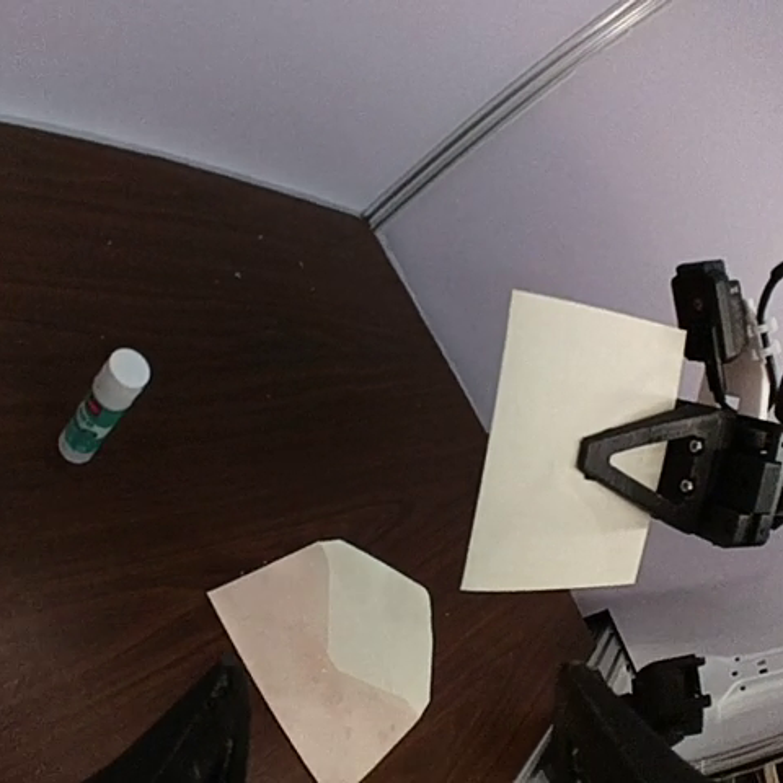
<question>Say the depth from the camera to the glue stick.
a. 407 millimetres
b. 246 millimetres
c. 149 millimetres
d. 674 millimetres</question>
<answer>b</answer>
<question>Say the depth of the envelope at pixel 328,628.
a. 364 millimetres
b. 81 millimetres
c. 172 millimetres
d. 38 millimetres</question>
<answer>a</answer>
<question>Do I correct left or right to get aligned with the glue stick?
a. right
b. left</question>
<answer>b</answer>
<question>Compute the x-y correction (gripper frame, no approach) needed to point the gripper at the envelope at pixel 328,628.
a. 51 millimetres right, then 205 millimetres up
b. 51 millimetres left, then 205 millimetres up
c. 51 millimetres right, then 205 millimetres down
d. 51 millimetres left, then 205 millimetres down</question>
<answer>d</answer>
